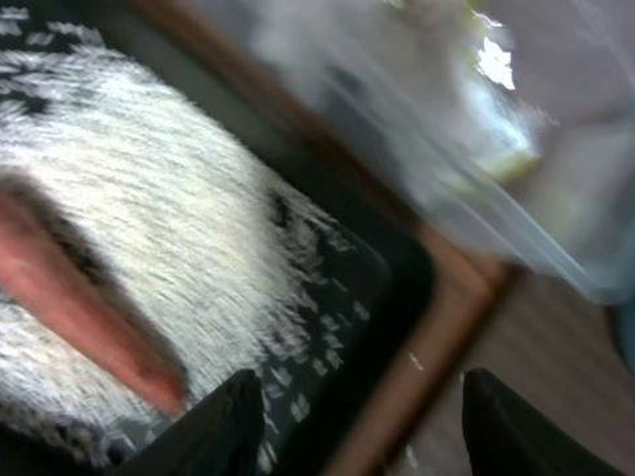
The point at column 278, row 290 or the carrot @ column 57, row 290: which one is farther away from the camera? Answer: point at column 278, row 290
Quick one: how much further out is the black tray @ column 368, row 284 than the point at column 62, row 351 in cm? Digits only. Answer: 3.7
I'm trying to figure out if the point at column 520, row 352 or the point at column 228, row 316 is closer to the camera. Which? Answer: point at column 228, row 316
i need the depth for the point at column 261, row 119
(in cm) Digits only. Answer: 22.0
